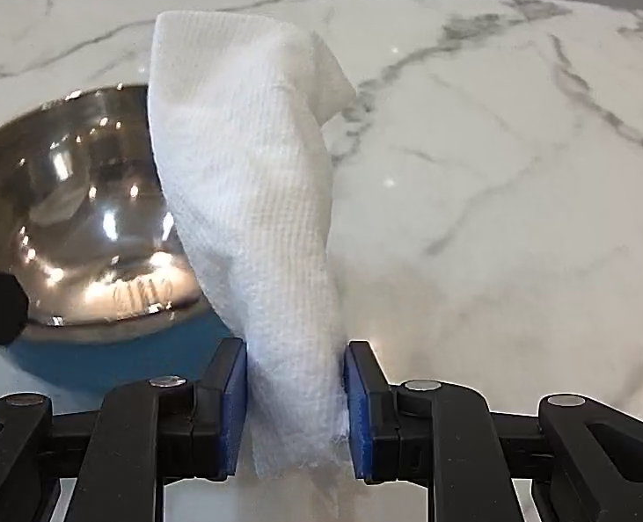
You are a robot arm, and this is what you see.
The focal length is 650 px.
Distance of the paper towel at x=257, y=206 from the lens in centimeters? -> 14.3 cm
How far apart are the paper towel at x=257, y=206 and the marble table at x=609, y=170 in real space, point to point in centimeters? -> 25.2 cm
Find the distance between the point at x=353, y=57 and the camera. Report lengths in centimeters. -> 41.8 cm
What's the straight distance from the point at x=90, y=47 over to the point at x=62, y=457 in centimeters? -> 41.8 cm
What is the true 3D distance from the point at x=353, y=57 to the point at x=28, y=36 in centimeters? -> 25.6 cm
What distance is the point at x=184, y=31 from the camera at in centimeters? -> 16.4 cm
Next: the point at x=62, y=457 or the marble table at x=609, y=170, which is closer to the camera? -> the point at x=62, y=457
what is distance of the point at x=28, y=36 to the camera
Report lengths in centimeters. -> 45.6 cm
